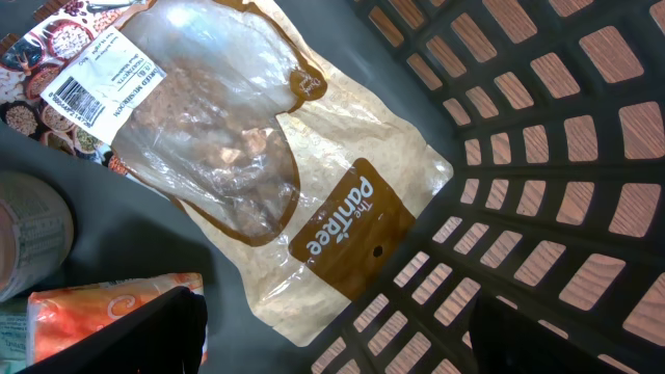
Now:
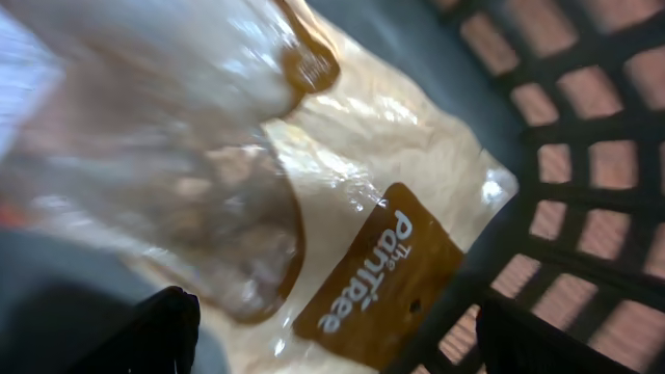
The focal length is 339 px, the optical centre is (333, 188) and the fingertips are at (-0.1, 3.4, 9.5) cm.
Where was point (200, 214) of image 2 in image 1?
[233, 171]
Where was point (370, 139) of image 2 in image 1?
[345, 130]
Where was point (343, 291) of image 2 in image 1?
[323, 226]
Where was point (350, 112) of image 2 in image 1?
[333, 112]
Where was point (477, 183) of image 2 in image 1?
[423, 167]
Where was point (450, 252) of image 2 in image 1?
[404, 215]
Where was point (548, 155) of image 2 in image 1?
[469, 147]
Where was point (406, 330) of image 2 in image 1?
[370, 272]
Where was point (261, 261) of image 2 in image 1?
[271, 202]
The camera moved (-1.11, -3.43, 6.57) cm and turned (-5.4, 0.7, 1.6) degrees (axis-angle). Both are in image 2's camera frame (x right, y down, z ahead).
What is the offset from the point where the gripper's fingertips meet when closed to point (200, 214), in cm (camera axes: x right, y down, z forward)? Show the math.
Same point in image 1: (233, 171)
Lens distortion: small
Corrected for the turn = (233, 171) rotated by (5.4, -0.7, -1.6) degrees = (227, 142)
Parallax in y = 142 - 214 = -72 px
Pixels from centre = 142 - 188 = -46 px
Depth = (focal length * move down - pixels from centre * move ahead) / parallax = (339 * (-3.43) - (-46) * 6.57) / (-72) = (-1162.77 - (-302.22)) / (-72) = -860.55 / (-72) = 12.0 cm
Right of the camera = (x - centre x) * depth / focal length = (200 - 333) * 12.0 / 339 = -4.7 cm
Down from the camera = (y - centre y) * depth / focal length = (214 - 188) * 12.0 / 339 = 0.9 cm
Offset = (right, down, depth) - fingertips = (-4.7, 0.9, 12.0) - (-0.1, 3.4, 9.5) = (-4.6, -2.5, 2.5) cm
Between the fingers? no
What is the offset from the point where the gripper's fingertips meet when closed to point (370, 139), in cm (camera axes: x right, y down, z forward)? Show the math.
Same point in image 1: (345, 130)
Lens distortion: small
Corrected for the turn = (345, 130) rotated by (5.4, -0.7, -1.6) degrees = (339, 96)
Parallax in y = 96 - 139 = -43 px
Pixels from centre = 96 - 188 = -92 px
Depth = (focal length * move down - pixels from centre * move ahead) / parallax = (339 * (-3.43) - (-92) * 6.57) / (-43) = (-1162.77 - (-604.44)) / (-43) = -558.33 / (-43) = 13.0 cm
Right of the camera = (x - centre x) * depth / focal length = (370 - 333) * 13.0 / 339 = 1.4 cm
Down from the camera = (y - centre y) * depth / focal length = (139 - 188) * 13.0 / 339 = -1.9 cm
Offset = (right, down, depth) - fingertips = (1.4, -1.9, 13.0) - (-0.1, 3.4, 9.5) = (1.5, -5.3, 3.5) cm
Between the fingers? no
